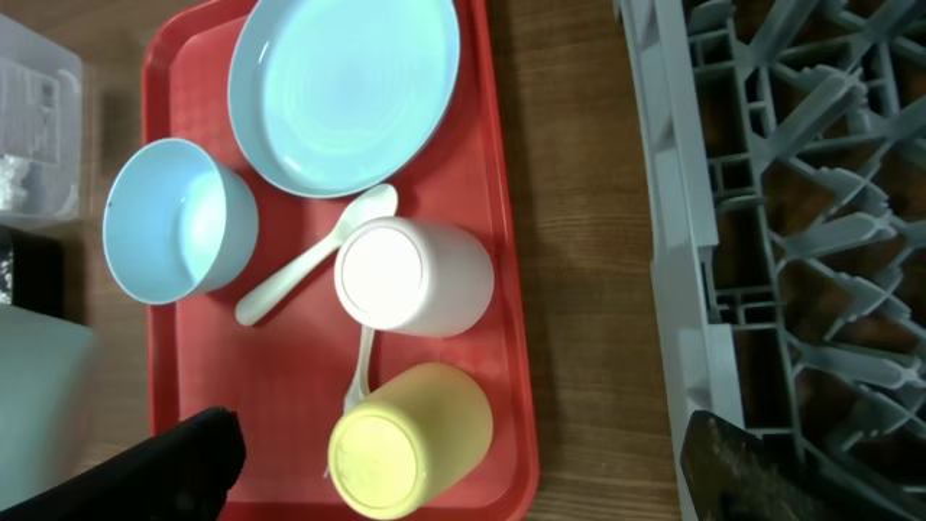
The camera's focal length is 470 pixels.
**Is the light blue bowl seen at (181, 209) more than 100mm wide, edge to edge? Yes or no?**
yes

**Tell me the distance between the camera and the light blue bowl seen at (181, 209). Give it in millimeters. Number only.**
378

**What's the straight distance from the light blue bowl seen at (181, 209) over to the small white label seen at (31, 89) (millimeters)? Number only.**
171

